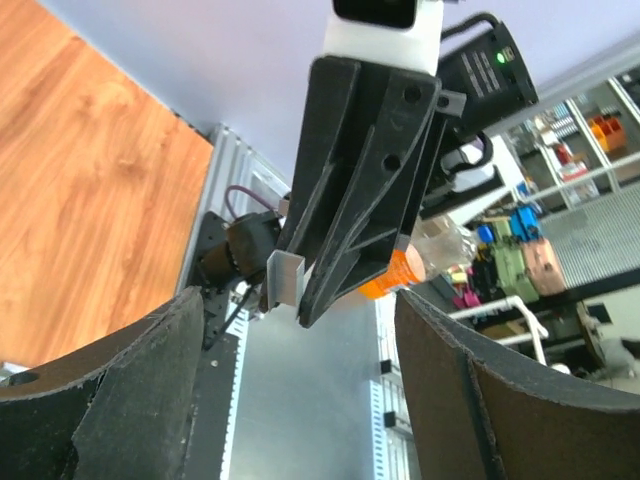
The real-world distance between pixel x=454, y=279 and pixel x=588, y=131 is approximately 1.67 m.
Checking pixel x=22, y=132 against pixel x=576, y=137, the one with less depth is pixel x=22, y=132.
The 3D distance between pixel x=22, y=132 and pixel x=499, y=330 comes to 3.50 m.
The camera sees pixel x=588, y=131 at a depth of 3.64 m.
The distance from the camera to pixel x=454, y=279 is 3.49 m.
